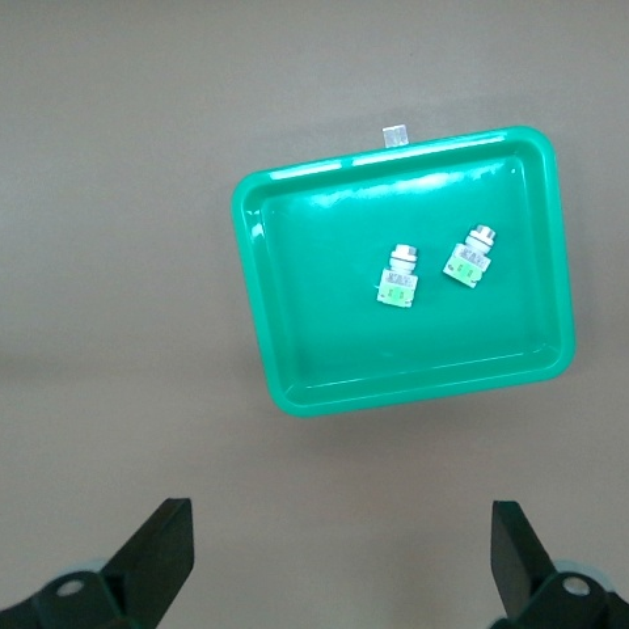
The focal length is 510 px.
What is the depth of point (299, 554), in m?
0.614
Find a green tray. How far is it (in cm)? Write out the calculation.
Pixel: (321, 226)
Edges: (250, 300), (564, 247)
Span in pixels = √((564 − 250)² + (300 − 247)²) = 318 px
Real span ≈ 33.0 cm
Distance from the camera = focal length × real span / span in pixels = 510 × 33.0 / 318 = 52.9 cm
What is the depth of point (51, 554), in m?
0.621
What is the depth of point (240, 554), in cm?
61.6
